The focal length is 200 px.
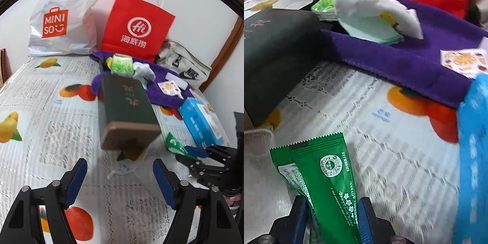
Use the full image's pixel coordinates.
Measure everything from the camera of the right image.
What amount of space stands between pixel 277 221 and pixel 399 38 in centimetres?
24.7

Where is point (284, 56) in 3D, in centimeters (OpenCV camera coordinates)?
(-6.3, -5.5, 14.8)

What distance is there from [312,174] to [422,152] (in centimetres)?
8.9

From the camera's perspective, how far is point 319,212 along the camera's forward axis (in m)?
0.11

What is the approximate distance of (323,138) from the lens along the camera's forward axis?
14.1 cm

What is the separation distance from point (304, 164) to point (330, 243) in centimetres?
5.4

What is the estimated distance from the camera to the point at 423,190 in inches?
5.45

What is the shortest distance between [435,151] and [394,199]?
56mm

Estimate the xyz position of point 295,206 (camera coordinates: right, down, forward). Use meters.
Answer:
(-0.037, 0.045, 0.096)

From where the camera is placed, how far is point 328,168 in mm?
128

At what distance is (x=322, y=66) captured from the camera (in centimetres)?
21.1

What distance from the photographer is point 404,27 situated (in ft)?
0.78

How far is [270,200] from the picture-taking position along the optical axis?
117 mm

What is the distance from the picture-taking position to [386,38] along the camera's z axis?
0.776ft

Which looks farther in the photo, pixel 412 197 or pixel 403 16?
pixel 403 16

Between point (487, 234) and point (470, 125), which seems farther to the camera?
point (470, 125)

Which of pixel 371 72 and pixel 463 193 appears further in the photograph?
pixel 371 72
